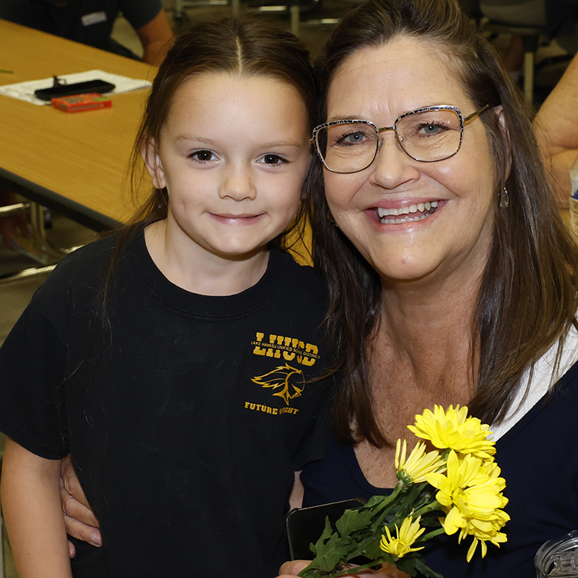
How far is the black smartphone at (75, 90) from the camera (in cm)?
331.4
